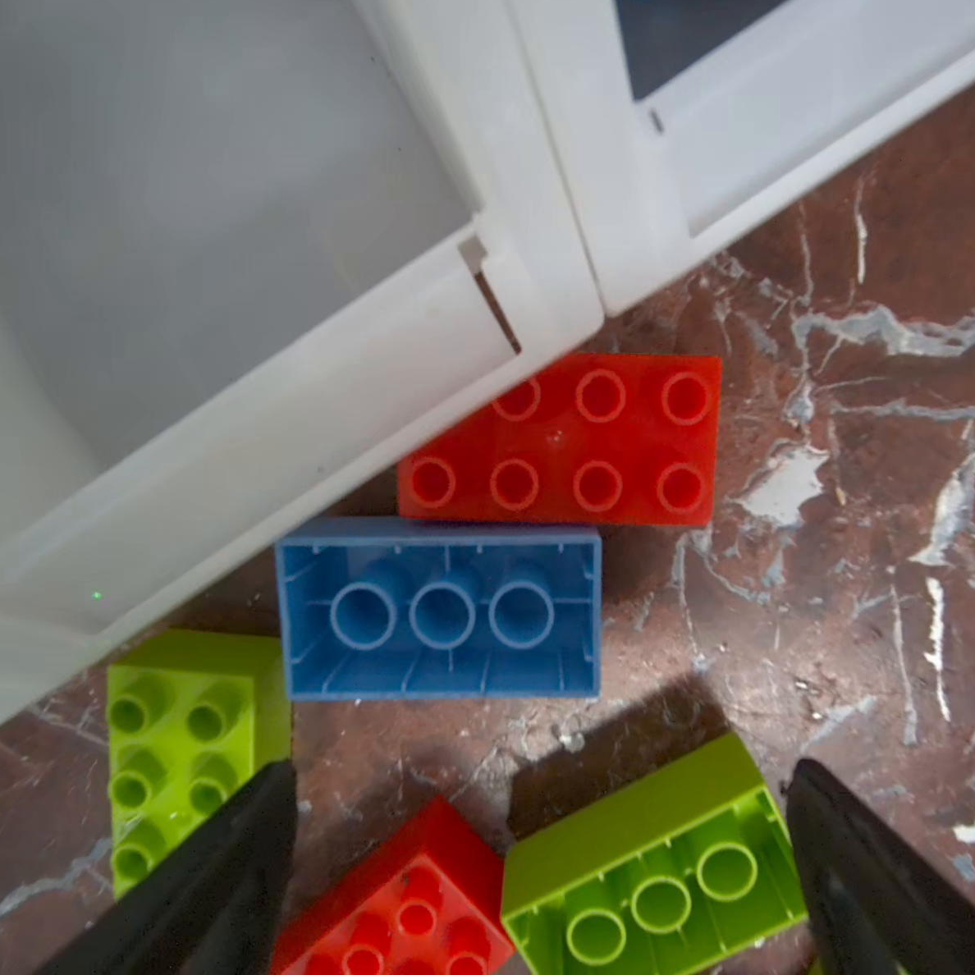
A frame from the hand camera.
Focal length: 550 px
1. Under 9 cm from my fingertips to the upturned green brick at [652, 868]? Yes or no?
yes
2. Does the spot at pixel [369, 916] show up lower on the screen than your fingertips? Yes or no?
yes
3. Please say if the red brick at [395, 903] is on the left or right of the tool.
left
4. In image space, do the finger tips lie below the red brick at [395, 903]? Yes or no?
no
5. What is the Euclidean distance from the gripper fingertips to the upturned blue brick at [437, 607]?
4.0 cm
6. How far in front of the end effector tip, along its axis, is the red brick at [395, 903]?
1.0 cm
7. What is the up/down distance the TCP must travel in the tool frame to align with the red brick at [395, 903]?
down 4.8 cm
